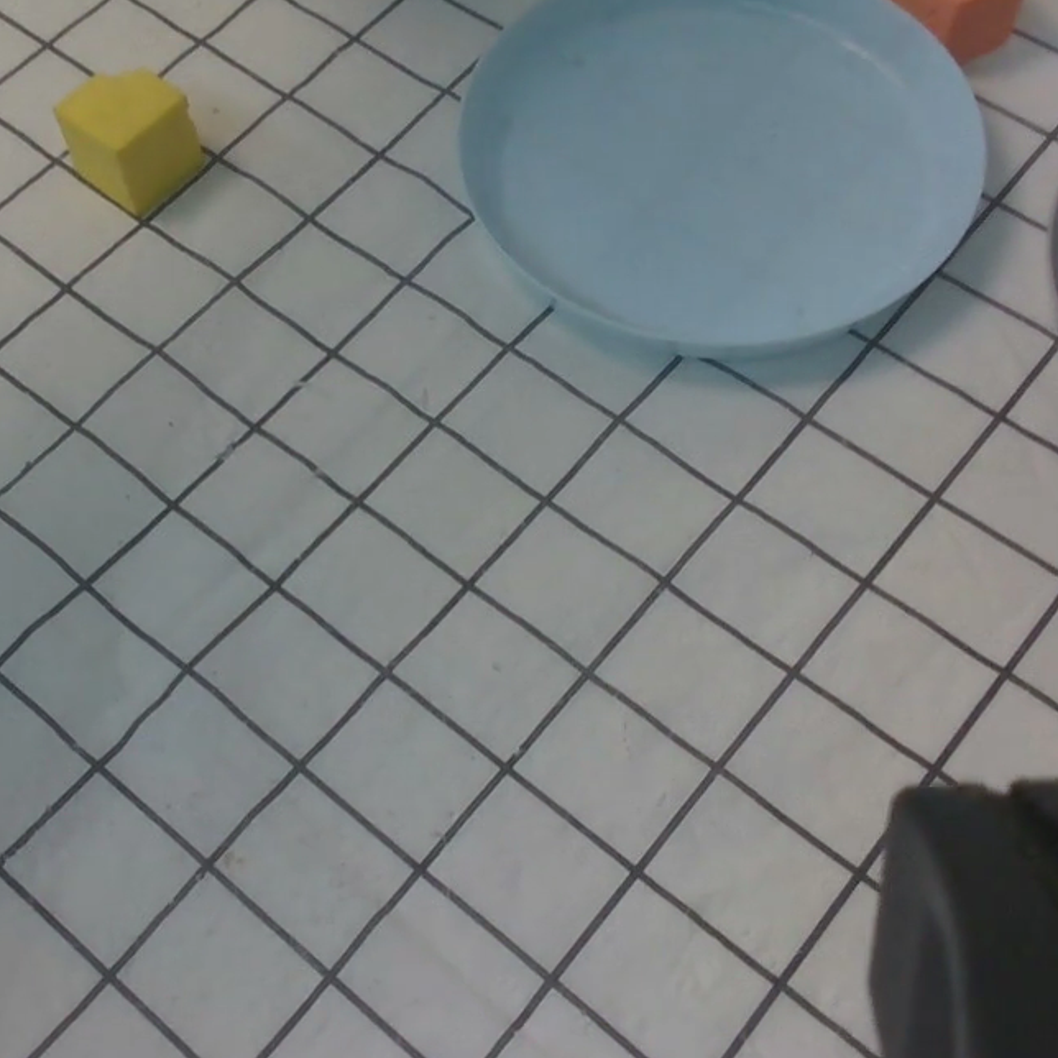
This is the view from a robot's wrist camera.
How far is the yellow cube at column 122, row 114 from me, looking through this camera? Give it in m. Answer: The yellow cube at column 122, row 114 is at a depth of 0.54 m.
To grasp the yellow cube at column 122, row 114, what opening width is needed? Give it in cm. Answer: Side to side, the width of the yellow cube at column 122, row 114 is about 5 cm.
